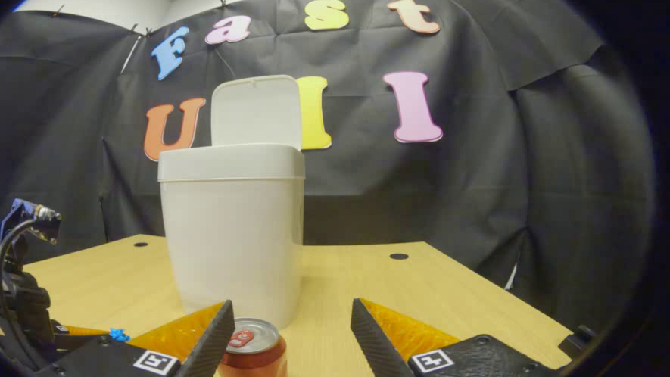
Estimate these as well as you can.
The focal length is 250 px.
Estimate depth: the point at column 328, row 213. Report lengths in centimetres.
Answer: Around 77.1 centimetres.
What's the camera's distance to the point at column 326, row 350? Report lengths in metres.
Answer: 0.250 metres, roughly.
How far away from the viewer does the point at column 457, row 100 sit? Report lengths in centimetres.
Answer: 72.1 centimetres from the camera.
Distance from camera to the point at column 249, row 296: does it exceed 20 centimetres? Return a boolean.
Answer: true
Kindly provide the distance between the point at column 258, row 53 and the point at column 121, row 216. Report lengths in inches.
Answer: Approximately 40.0 inches.
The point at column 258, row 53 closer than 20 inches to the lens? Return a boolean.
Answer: false
